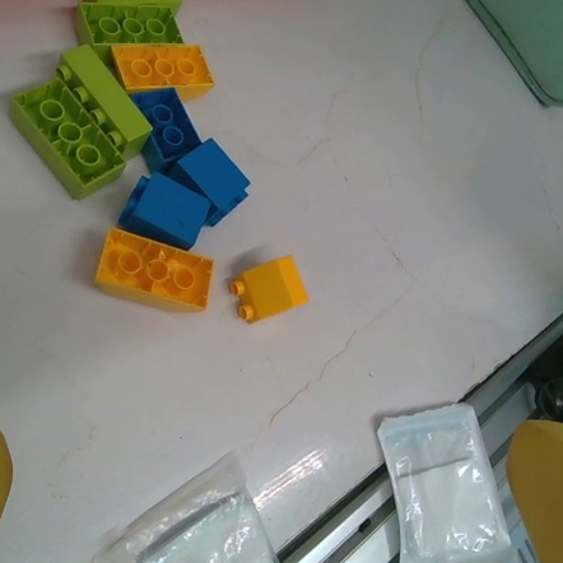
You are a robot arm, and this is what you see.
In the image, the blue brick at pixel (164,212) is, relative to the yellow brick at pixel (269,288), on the left.
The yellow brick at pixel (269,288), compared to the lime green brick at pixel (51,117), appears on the right side in the image.
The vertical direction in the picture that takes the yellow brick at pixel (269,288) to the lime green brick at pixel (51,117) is up.
